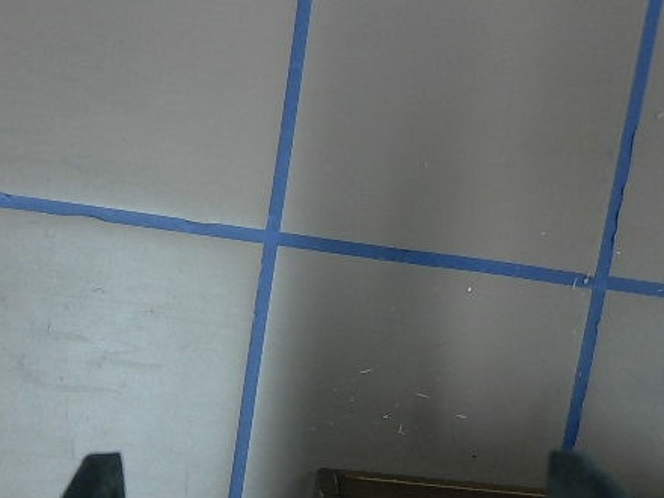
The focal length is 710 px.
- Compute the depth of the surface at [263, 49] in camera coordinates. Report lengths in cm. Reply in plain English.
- As far as I can tell, the surface at [263, 49] is 50cm from the camera.
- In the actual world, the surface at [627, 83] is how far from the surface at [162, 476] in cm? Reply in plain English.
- Measured in 3D, the distance from the surface at [627, 83] to the surface at [162, 476] is 44cm.
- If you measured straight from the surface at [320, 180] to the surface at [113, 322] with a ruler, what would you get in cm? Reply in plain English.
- Going straight from the surface at [320, 180] to the surface at [113, 322] covers 18cm.
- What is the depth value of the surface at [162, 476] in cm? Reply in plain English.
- Measured from the camera, the surface at [162, 476] is 51cm away.
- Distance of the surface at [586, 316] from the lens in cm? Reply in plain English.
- As far as I can tell, the surface at [586, 316] is 52cm from the camera.
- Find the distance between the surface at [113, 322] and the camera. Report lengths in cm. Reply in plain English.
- Along the camera's viewing axis, the surface at [113, 322] is 50cm out.
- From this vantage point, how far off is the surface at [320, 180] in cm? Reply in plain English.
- Measured from the camera, the surface at [320, 180] is 50cm away.
